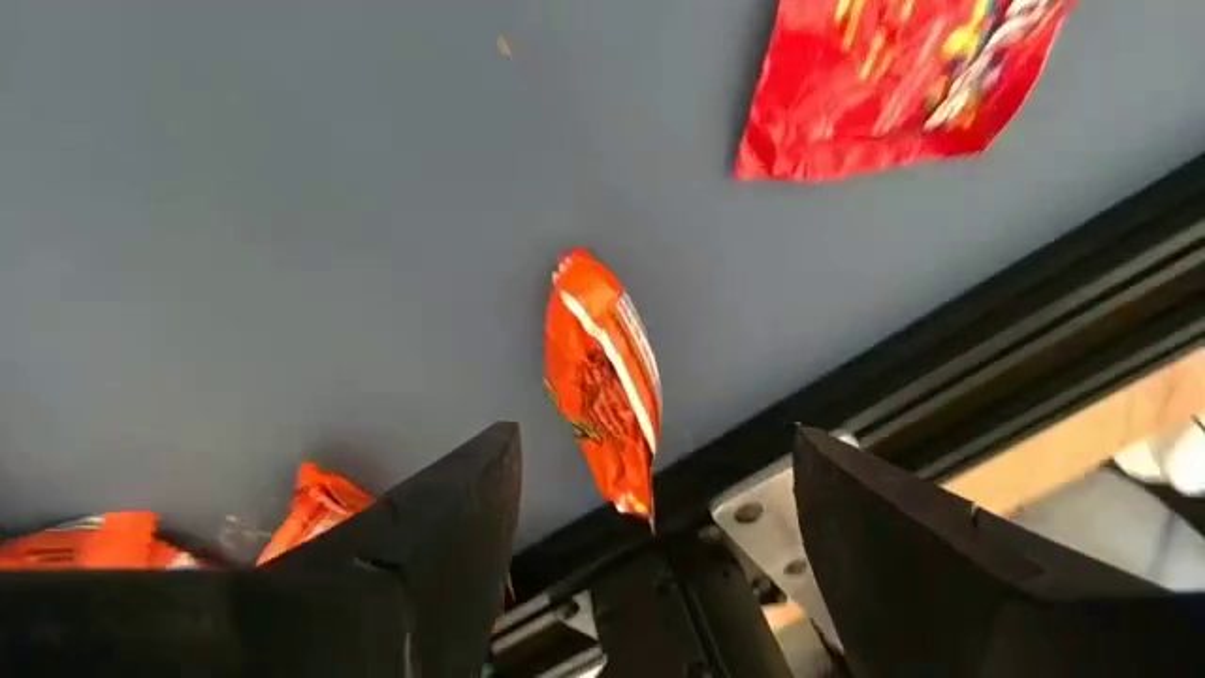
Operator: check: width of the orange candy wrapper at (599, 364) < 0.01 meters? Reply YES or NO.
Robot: NO
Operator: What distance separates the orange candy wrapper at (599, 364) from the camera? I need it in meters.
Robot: 0.142 meters
